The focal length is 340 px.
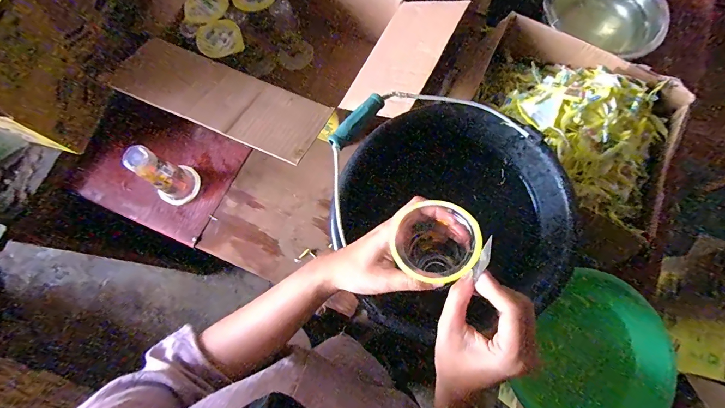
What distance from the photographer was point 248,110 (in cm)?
49.6

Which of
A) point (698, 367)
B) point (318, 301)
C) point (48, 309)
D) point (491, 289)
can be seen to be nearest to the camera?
point (491, 289)

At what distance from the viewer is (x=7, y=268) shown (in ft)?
3.892

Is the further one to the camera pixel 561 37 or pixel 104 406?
pixel 561 37

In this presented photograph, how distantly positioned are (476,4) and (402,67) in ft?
1.261

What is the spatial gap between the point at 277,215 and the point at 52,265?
113.1 centimetres

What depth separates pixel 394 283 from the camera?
0.290 metres

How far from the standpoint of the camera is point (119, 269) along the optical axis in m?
1.225

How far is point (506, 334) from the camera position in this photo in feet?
0.799

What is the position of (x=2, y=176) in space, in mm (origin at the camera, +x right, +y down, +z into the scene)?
(-609, -47, 579)

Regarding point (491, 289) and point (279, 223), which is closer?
point (491, 289)

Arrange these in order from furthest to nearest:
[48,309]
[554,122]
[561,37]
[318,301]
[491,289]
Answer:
[48,309]
[561,37]
[554,122]
[318,301]
[491,289]

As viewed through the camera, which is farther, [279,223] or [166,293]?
[166,293]

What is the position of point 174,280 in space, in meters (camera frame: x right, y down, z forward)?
(-0.665, 0.269, 1.208)

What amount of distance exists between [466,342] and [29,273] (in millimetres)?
1569

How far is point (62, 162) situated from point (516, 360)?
30.10 inches

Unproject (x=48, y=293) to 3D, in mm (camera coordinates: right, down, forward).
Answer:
(-1099, 313, 1196)

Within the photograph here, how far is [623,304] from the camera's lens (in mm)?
515

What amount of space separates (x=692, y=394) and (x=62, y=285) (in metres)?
2.088

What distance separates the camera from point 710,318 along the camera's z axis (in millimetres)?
915

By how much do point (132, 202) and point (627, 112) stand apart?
0.831 meters

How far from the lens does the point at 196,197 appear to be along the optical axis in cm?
61.7

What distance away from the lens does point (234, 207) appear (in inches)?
24.08
